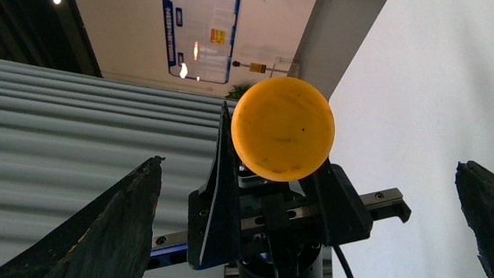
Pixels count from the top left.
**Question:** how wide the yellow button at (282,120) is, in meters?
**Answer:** 0.037

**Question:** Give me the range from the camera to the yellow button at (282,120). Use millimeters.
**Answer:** 129

